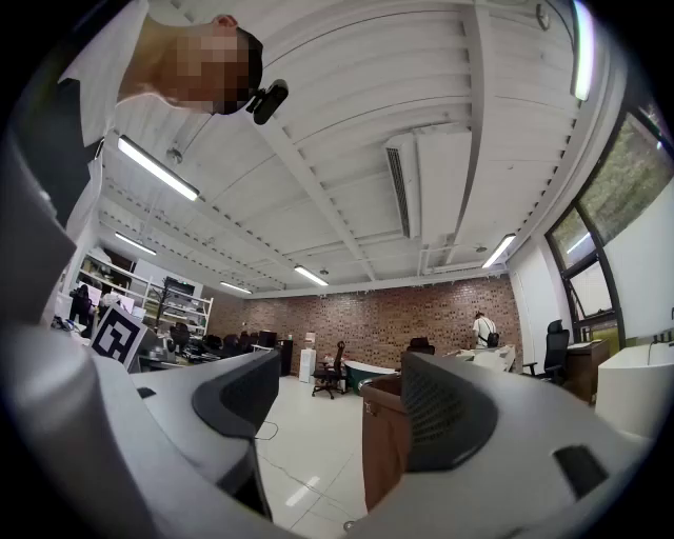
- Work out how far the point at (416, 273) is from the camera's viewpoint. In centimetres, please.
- roughly 398.3 centimetres
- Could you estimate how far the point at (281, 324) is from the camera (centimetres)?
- roughly 498.9 centimetres
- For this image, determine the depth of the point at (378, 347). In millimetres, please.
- roughly 3613 millimetres
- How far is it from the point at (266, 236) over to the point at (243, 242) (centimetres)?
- roughly 68.1 centimetres
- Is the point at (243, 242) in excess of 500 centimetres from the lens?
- nope
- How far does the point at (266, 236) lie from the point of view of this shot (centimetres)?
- roughly 286.8 centimetres
